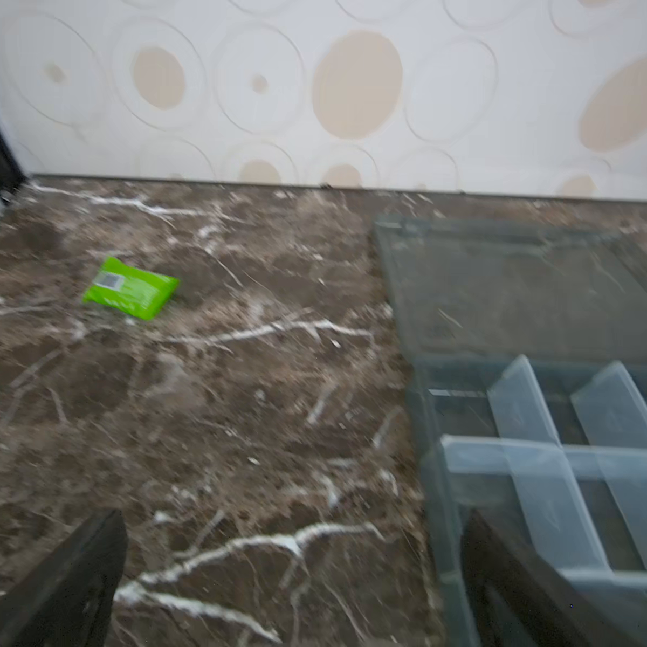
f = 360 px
(1) Suppose a hand presses on the camera-view right side of the green packet at (128, 288) and shoves it sideways; will the green packet at (128, 288) go away from the gripper or toward the gripper?
Solution: away from the gripper
(2) Would shoving the grey organizer box at (631, 463) leftward bring it closer to the middle of the picture?
Solution: yes
